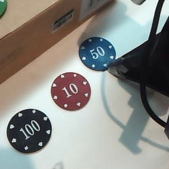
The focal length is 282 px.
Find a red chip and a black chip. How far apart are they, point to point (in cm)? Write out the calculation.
Red chip: at (70, 90), depth ~ 27.0 cm
Black chip: at (30, 130), depth ~ 24.8 cm
Offset across the image ~ 4.8 cm
Depth offset = 27.0 - 24.8 = 2.2 cm
Straight-line distance = sqrt(offset across the image**2 + depth offset**2) = sqrt(4.8**2 + 2.2**2) = 5.3 cm
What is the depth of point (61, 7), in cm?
24.3
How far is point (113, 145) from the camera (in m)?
0.257
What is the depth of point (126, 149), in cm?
25.7
